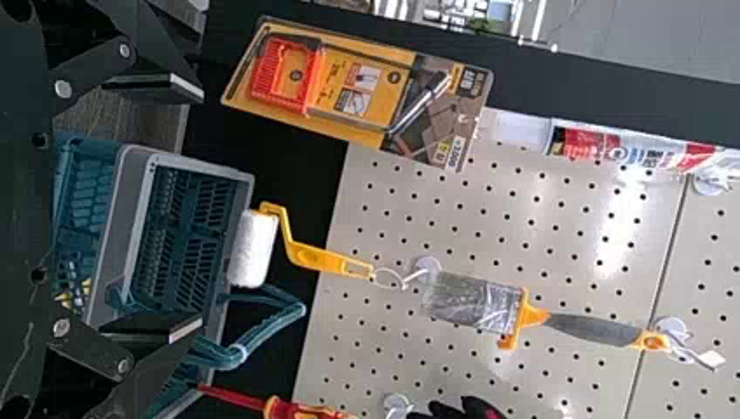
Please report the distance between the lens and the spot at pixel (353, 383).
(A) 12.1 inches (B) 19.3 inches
(B) 19.3 inches
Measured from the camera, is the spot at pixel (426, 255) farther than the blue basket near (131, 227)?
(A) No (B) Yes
(B) Yes
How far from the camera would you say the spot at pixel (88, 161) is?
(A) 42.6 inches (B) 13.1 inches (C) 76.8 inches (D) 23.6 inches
(B) 13.1 inches
